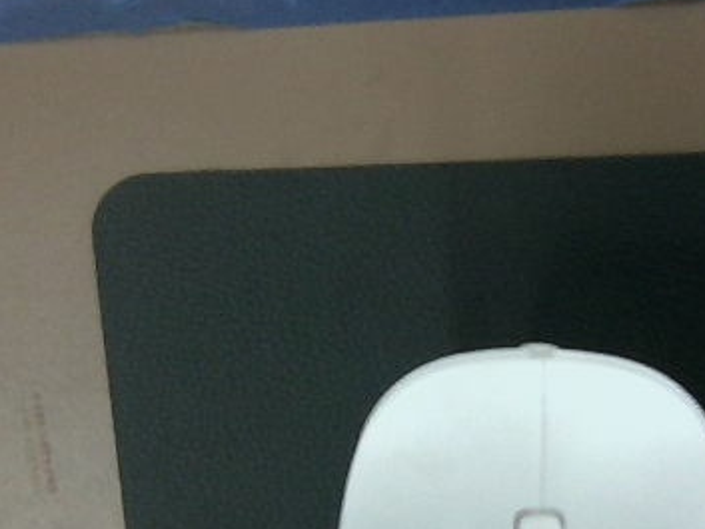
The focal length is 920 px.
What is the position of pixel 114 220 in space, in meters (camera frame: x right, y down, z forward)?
(-0.045, -0.008, 0.183)

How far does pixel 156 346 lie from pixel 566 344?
80 millimetres

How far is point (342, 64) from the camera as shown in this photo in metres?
0.17

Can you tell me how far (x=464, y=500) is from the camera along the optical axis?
128 mm

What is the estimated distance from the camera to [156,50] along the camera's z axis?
0.18 m

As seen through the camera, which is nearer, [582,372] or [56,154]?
[582,372]

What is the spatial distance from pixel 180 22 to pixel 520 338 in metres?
0.09

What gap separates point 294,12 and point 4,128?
5.9cm

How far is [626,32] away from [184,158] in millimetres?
85

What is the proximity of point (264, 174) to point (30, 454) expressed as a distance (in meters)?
0.07

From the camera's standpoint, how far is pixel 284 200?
0.585 ft

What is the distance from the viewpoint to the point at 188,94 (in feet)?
0.59

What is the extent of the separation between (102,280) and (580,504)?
104mm

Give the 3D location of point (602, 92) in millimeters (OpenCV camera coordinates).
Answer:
(46, -32, 169)

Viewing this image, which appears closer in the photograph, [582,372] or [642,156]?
[582,372]

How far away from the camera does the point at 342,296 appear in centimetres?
17.9

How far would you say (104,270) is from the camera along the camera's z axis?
184mm

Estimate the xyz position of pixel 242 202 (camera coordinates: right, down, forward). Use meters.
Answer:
(-0.021, -0.012, 0.180)

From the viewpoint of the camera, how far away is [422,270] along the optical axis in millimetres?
176

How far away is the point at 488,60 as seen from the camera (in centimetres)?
17.1
